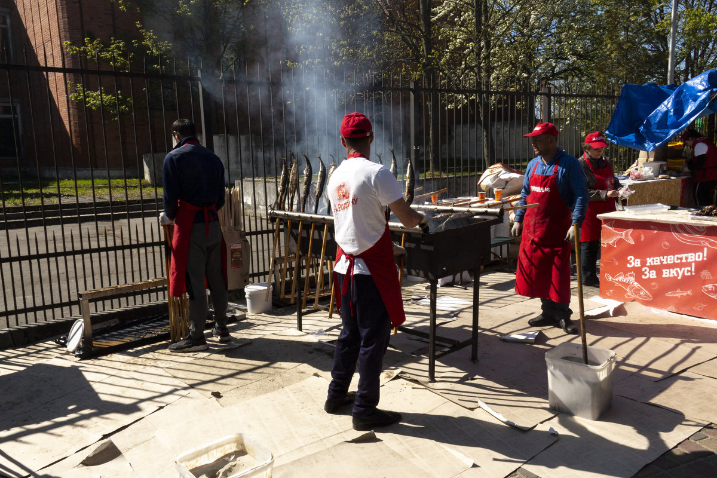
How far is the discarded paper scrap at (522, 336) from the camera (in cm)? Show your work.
Edge pixels: (499, 338), (539, 333)
Actual size ≈ 38.4 cm
Apparent size = sqrt((539 - 499)^2 + (338 - 333)^2) = 40 px
Focal length ≈ 530 px
Distance from the camera = focal length * actual size / apparent size = 530 * 38.4 / 40 = 508.8 cm
